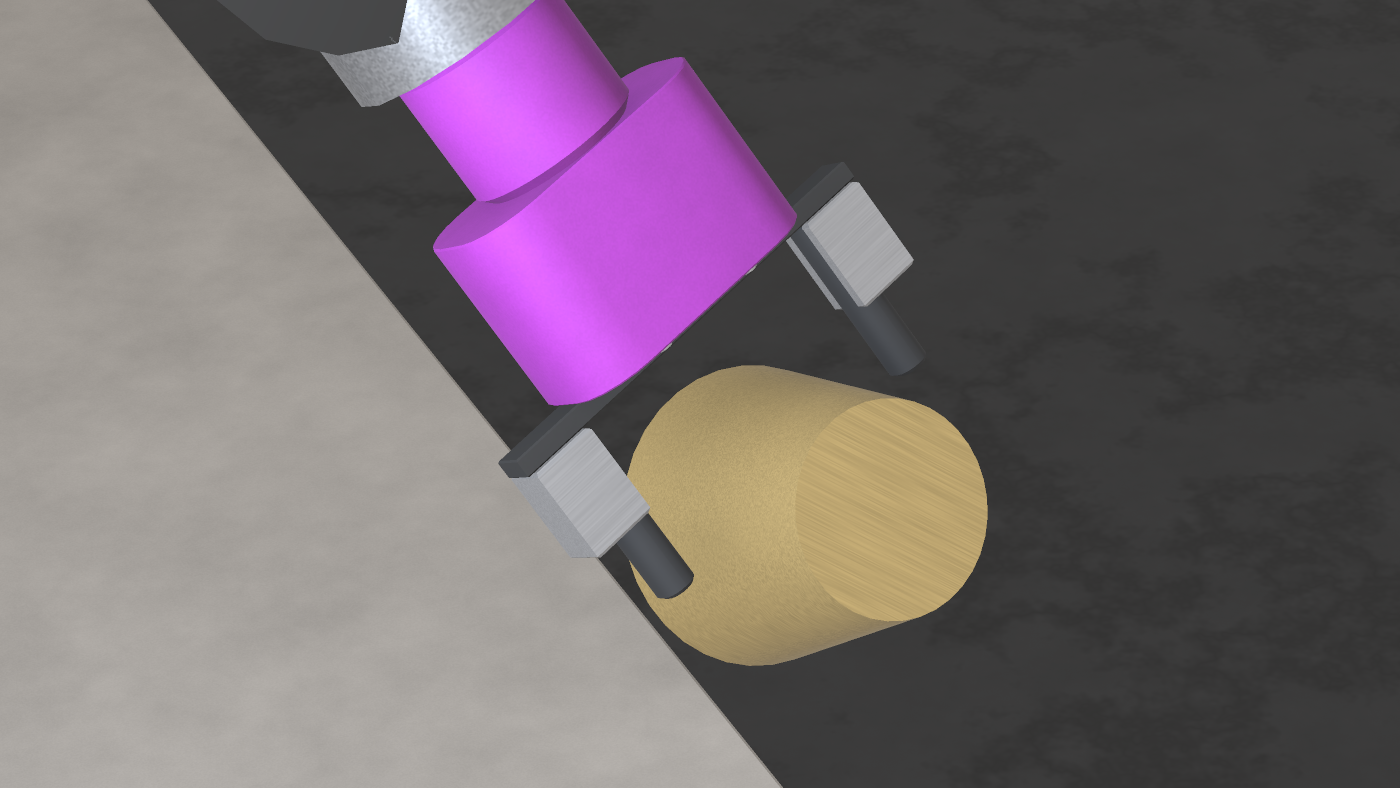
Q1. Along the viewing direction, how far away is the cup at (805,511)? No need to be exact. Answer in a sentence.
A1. The estimated depth of the cup at (805,511) from the camera is 110 cm.

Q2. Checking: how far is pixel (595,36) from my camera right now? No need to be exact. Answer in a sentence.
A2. Pixel (595,36) lies at roughly 373 cm from the camera.

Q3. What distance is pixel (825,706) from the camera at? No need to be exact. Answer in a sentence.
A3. The camera sees pixel (825,706) at a depth of 287 cm.

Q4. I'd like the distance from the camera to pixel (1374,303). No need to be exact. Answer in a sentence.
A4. Pixel (1374,303) sits 328 cm from the camera.

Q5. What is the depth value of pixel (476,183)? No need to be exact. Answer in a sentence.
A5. Measured from the camera, pixel (476,183) is 110 cm away.

